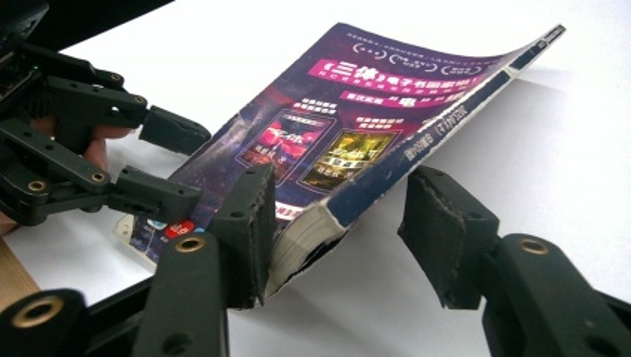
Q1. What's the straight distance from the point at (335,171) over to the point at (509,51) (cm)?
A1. 20.9 centimetres

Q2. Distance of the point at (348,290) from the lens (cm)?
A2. 15.1 centimetres

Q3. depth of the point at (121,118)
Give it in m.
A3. 0.197 metres

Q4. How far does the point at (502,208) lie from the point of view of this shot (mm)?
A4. 172 millimetres

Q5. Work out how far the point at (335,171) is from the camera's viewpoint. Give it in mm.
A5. 192 millimetres

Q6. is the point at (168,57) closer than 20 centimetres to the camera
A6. nope

